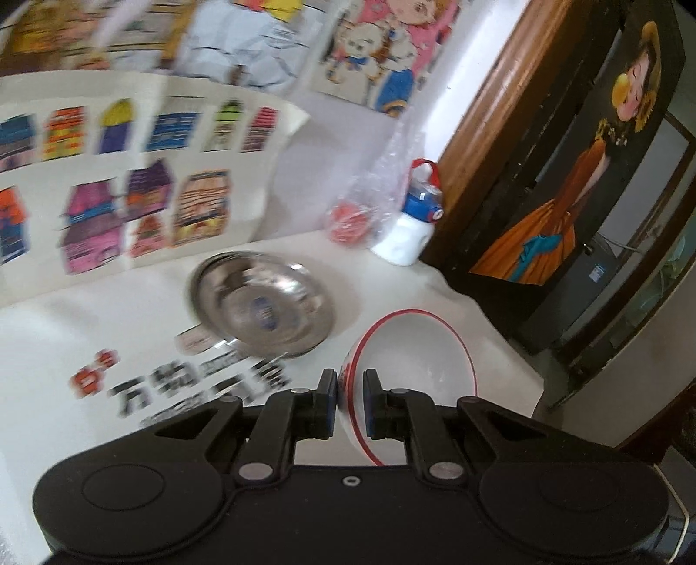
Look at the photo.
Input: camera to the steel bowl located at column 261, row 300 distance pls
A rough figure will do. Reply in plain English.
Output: The z-distance from the camera to the steel bowl located at column 261, row 300 is 38 centimetres.
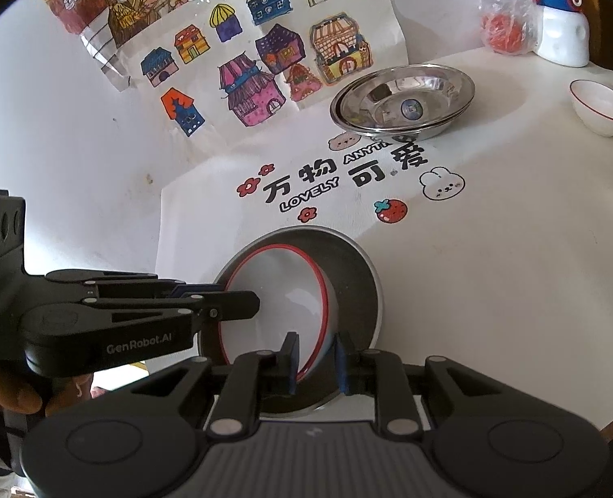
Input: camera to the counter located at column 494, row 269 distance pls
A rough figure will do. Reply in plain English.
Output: The z-distance from the camera to the counter located at column 494, row 269 is 18 centimetres.
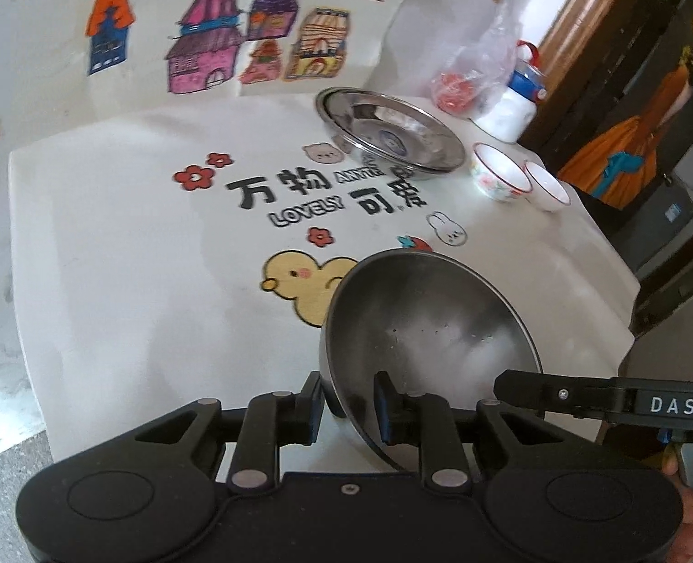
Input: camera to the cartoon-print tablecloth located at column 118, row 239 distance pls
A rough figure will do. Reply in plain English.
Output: The z-distance from the camera to the cartoon-print tablecloth located at column 118, row 239 is 18 centimetres.
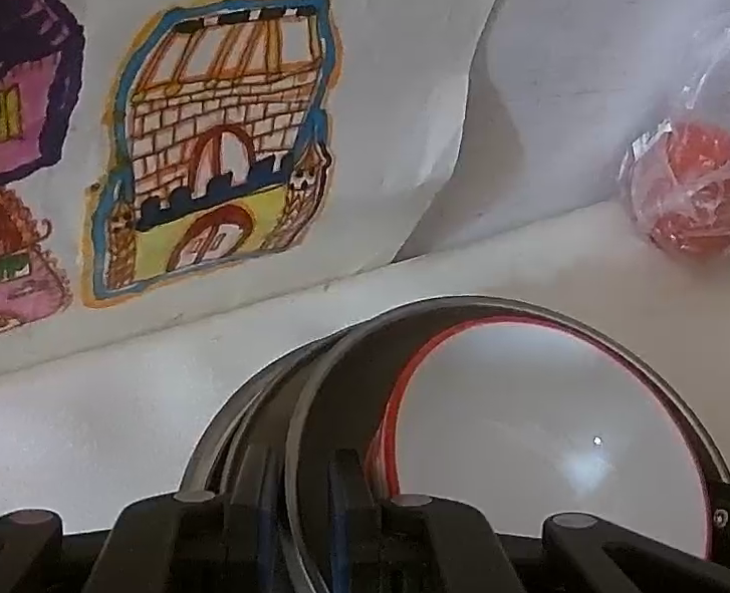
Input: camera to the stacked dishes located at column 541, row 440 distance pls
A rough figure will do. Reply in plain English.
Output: The z-distance from the camera to the stacked dishes located at column 541, row 440 is 19 centimetres.
